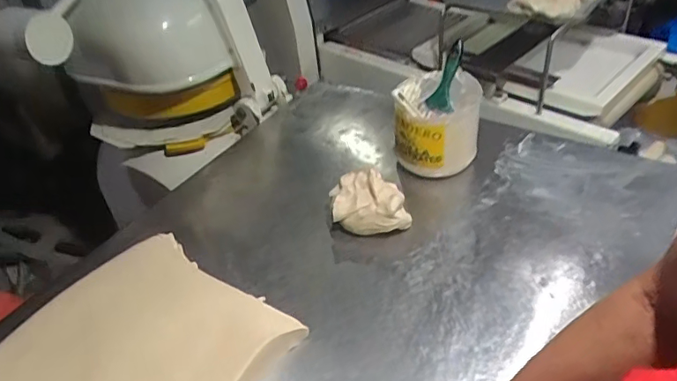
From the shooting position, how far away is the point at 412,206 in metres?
0.957

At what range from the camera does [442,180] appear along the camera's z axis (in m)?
1.004

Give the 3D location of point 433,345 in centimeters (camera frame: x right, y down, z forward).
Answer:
(13.6, 22.1, 74.3)

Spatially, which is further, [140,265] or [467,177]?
[467,177]

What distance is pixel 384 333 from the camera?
2.497 ft

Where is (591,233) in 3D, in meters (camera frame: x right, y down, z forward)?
(0.426, 0.072, 0.875)

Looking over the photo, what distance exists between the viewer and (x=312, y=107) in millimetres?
1264

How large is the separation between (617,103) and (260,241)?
93.8cm

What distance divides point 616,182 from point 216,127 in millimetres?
882

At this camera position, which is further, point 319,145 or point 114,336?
point 319,145

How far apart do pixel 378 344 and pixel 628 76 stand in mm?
1000

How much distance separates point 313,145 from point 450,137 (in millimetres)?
334

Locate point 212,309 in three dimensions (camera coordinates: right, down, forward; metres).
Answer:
(-0.193, 0.183, 0.800)

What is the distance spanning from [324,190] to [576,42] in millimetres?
853

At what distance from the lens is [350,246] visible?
90.9 centimetres

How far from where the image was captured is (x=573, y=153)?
3.502 ft

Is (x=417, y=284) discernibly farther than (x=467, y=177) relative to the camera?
No

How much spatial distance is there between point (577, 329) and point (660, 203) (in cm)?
58.5

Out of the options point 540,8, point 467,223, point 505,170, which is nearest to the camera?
point 467,223

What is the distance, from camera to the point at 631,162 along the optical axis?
1.039 metres

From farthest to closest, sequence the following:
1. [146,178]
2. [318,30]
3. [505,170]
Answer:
[318,30], [146,178], [505,170]

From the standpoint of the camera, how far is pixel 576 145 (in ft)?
3.604

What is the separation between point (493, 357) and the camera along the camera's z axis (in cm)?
72.7
